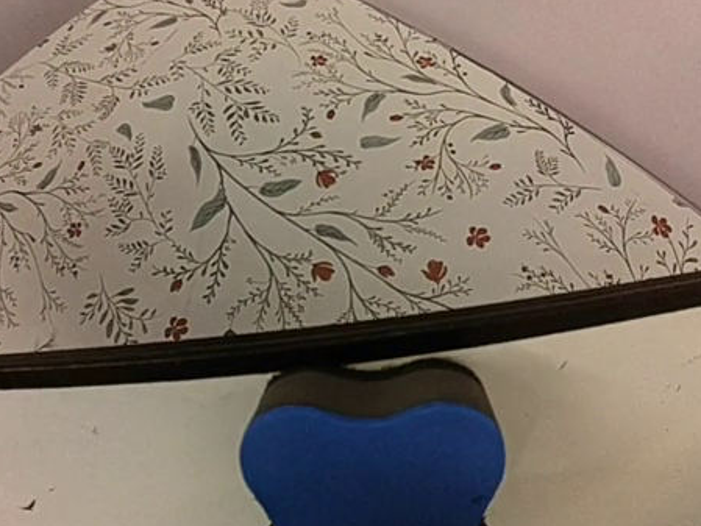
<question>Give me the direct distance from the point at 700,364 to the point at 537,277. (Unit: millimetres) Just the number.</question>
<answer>255</answer>
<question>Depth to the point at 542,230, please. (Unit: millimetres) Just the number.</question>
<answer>356</answer>
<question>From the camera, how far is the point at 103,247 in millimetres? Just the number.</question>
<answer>371</answer>
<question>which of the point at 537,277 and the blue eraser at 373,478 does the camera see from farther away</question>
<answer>point at 537,277</answer>
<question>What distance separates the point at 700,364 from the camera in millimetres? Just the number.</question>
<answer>92</answer>
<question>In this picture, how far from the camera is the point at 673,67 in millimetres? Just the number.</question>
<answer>310</answer>
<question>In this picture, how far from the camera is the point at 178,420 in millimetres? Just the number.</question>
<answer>92</answer>
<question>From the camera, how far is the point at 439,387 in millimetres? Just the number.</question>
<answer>75</answer>
